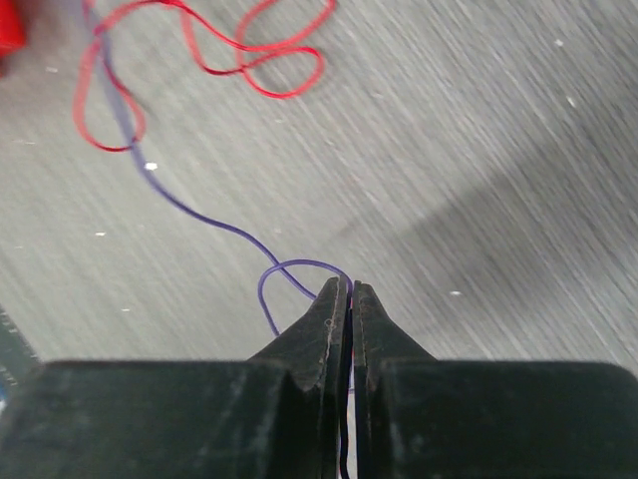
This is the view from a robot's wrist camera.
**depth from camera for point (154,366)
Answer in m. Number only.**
0.035

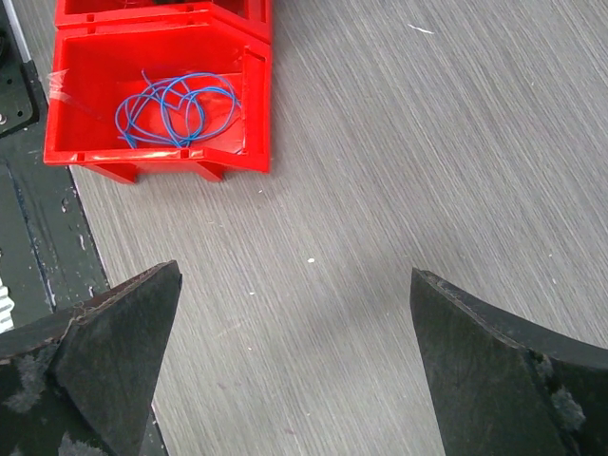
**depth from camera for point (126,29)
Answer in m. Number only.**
0.342

